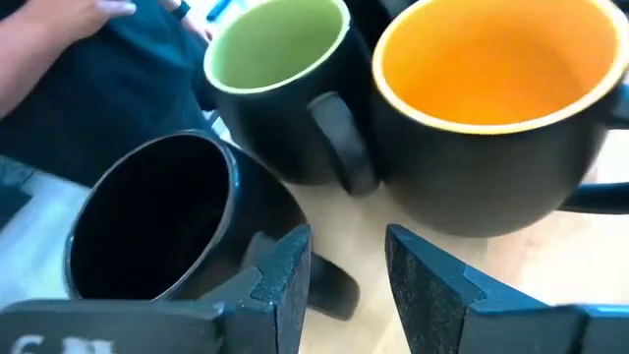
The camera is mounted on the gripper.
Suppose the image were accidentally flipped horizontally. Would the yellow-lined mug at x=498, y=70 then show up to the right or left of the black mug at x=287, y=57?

left

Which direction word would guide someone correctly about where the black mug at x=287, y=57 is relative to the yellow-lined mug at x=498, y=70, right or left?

left

